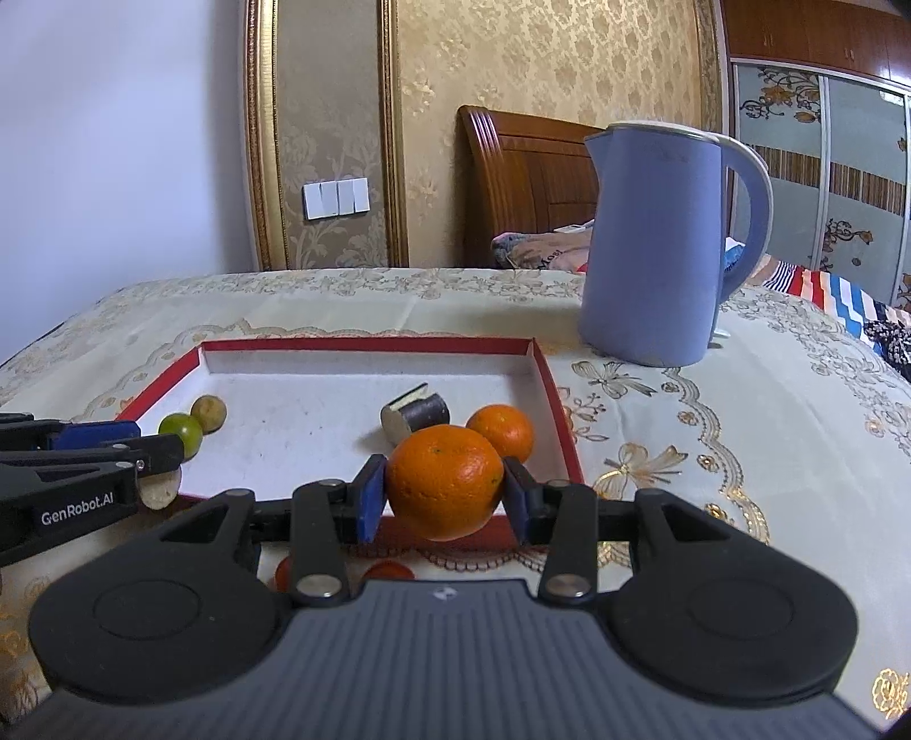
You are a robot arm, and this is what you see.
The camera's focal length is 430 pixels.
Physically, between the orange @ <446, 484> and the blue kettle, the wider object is the blue kettle.
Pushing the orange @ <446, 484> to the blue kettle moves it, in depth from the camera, farther
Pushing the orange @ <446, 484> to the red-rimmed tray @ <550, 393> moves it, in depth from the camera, farther
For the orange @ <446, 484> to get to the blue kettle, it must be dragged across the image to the right.
